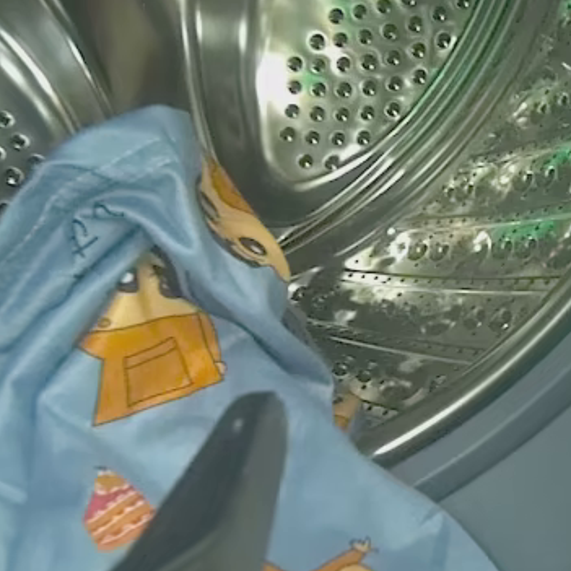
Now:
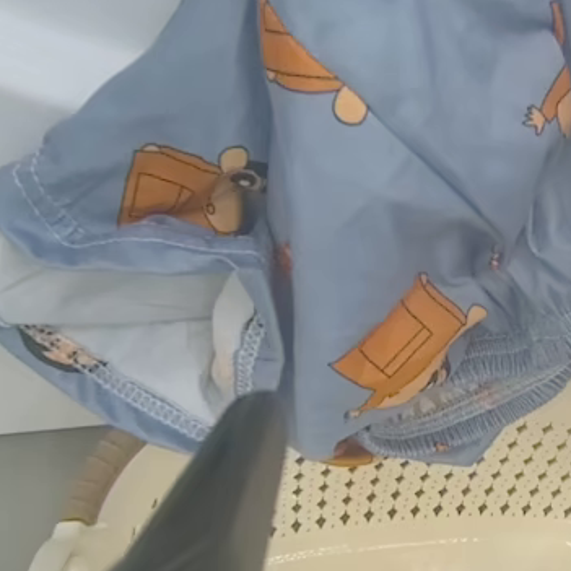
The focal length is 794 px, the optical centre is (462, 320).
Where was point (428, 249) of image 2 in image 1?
out of view
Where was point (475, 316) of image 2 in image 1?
out of view
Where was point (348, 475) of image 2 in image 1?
out of view
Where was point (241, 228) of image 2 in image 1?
out of view
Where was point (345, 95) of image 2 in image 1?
out of view
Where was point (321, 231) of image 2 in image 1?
out of view
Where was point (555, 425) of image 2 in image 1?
out of view
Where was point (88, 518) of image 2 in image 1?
out of view
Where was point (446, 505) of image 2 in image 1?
out of view
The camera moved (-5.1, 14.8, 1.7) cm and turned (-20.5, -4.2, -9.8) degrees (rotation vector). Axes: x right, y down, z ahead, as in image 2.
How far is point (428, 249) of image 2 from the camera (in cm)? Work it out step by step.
Same point in image 1: out of view, so can't triangulate
Depth by eye ≈ 21.6 cm
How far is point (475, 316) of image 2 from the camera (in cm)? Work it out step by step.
Same point in image 1: out of view, so can't triangulate
Depth by eye ≈ 24.1 cm
